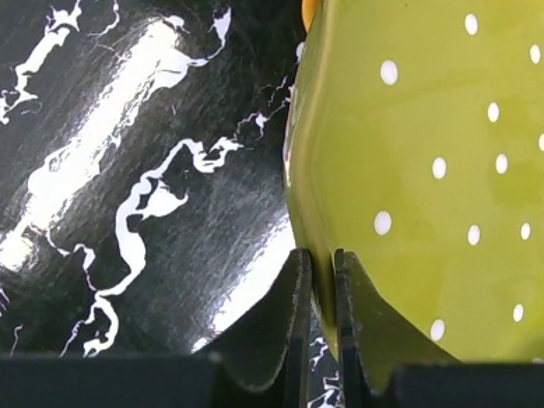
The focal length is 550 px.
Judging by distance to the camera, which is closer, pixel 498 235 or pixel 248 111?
pixel 498 235

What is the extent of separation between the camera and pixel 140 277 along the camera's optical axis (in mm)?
273

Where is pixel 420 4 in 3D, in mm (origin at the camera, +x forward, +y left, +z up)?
(179, -50, 68)

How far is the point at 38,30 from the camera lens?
9.45 inches

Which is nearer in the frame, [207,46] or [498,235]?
[498,235]

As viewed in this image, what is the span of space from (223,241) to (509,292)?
0.134m

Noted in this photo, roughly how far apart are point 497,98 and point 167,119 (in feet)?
0.470

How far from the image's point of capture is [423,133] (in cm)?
18.4

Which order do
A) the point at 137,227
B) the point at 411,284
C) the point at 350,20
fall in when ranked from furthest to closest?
the point at 137,227 > the point at 411,284 > the point at 350,20

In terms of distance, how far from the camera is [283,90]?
0.252m

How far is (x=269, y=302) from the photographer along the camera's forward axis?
0.103 m

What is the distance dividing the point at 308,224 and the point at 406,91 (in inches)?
2.50

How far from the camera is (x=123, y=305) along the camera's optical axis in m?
0.277

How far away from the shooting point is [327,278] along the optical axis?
0.477 feet

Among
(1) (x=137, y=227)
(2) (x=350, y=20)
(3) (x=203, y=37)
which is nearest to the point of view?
(2) (x=350, y=20)

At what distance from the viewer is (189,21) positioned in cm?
24.2

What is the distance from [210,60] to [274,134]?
0.044 m

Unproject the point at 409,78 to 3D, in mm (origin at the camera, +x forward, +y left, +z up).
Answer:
(179, -46, 42)

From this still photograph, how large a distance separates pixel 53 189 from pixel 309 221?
0.155 m

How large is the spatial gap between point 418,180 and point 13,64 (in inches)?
7.02

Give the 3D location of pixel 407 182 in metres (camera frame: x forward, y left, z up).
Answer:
(0.183, -0.046, 0.007)

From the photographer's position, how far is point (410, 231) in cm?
18.5

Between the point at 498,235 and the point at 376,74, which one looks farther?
the point at 498,235
